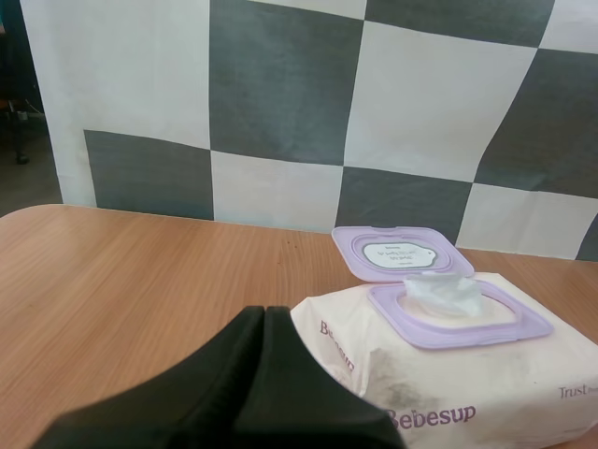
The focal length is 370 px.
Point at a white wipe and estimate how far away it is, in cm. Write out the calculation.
Position in the image: (438, 293)
Endpoints: (442, 315), (444, 274)
Span in pixels = sqrt((444 - 442)^2 + (315 - 274)^2) = 41 px
True span: about 2.5 cm
Depth = focal length * true span / span in pixels = 370 * 2.5 / 41 = 22.6 cm
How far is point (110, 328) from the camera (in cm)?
29.0
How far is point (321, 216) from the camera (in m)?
0.451
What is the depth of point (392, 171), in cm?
42.1
